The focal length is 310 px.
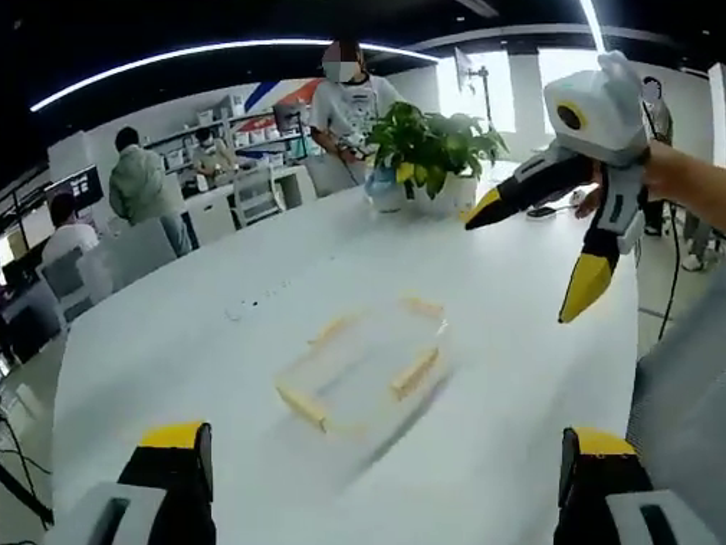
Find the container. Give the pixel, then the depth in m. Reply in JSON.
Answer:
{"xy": [363, 365], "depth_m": 0.355}

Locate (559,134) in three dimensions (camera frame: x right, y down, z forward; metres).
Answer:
(0.159, -0.118, 0.194)

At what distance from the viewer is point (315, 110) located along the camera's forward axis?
154.7cm

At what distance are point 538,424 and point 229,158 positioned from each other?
5.254 metres

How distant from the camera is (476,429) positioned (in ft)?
0.805

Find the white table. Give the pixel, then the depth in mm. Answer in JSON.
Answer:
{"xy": [151, 364], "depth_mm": 412}

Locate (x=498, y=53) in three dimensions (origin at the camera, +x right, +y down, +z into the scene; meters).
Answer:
(2.342, -4.087, 4.108)

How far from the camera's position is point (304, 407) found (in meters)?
0.230

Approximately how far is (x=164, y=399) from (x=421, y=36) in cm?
626.5

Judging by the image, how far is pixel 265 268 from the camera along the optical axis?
694 mm

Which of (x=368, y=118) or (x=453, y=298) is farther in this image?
(x=368, y=118)

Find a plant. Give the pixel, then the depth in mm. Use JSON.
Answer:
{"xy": [432, 148], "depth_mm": 717}

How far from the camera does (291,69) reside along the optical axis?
4760 millimetres

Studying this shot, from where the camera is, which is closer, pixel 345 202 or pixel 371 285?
pixel 371 285

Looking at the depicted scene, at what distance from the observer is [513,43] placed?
3.802 meters

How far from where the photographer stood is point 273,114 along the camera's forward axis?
16.683 ft

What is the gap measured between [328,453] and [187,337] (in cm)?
36.4

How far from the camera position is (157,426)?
11.41 inches

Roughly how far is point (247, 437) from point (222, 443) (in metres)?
0.033
